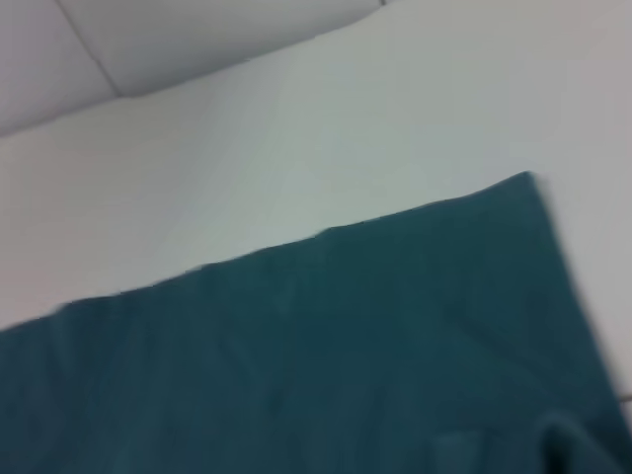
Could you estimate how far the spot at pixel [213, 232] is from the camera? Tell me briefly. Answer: Roughly 55.7 cm from the viewpoint.
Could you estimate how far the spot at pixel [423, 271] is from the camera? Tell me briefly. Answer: Roughly 41.9 cm from the viewpoint.
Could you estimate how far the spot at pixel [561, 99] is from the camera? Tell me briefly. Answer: Roughly 51.1 cm from the viewpoint.
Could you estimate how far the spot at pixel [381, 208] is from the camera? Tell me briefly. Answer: Roughly 49.1 cm from the viewpoint.
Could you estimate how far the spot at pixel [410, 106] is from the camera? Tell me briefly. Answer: Roughly 59.1 cm from the viewpoint.
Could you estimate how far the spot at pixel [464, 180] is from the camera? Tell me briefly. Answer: Roughly 47.8 cm from the viewpoint.
